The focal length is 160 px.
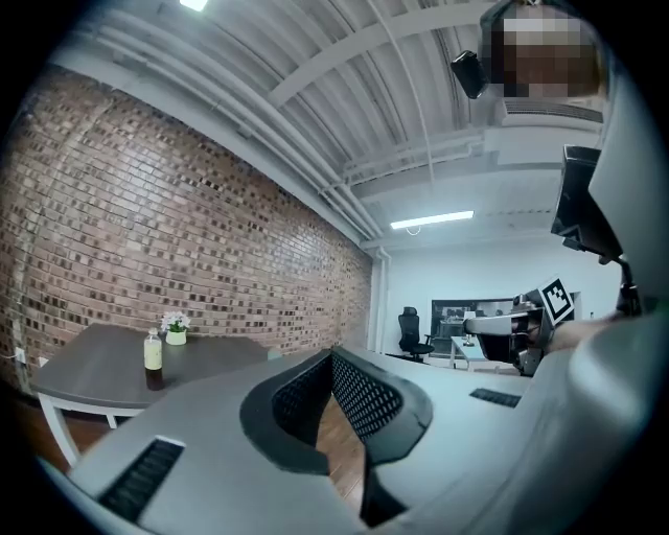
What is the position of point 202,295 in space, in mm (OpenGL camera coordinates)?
(-989, -217, -977)

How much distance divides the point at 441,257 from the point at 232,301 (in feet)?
12.026

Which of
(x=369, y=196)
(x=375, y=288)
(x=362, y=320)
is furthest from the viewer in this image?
(x=375, y=288)

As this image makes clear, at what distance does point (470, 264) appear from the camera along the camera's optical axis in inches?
104.16

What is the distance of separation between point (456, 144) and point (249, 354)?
2.555 metres

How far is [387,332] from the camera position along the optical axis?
318.0 cm

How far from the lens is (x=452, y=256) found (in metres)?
2.880

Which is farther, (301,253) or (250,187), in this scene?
(301,253)

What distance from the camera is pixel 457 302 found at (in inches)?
105.02

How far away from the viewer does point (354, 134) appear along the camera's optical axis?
145.8 centimetres

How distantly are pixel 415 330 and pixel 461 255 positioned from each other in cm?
184.2

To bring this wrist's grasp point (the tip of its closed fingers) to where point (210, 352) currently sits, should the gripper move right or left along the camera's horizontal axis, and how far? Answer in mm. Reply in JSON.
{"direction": "left", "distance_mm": 745}

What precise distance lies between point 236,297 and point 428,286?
10.956 ft

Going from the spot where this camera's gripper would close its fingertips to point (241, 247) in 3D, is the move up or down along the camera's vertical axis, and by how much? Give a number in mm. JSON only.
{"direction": "up", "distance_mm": 224}

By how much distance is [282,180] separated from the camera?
1643mm

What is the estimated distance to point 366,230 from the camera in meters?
2.946

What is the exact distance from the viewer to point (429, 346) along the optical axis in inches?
98.34

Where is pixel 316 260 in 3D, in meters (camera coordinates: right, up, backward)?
(-0.237, 0.078, -2.113)

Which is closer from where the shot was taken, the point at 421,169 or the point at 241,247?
the point at 241,247

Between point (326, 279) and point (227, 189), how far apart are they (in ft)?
5.437

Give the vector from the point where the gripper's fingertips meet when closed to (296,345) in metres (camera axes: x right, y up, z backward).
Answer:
(-0.451, -0.883, -1.618)

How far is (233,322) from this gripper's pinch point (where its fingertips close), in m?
1.424

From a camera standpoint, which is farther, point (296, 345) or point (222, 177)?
point (296, 345)

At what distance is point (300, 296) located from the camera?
6.054ft

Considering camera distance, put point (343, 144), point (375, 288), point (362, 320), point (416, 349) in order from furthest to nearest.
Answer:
point (375, 288)
point (362, 320)
point (416, 349)
point (343, 144)

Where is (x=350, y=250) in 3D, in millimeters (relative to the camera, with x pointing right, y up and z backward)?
(320, 308, -2961)

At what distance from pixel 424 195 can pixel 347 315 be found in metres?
2.447
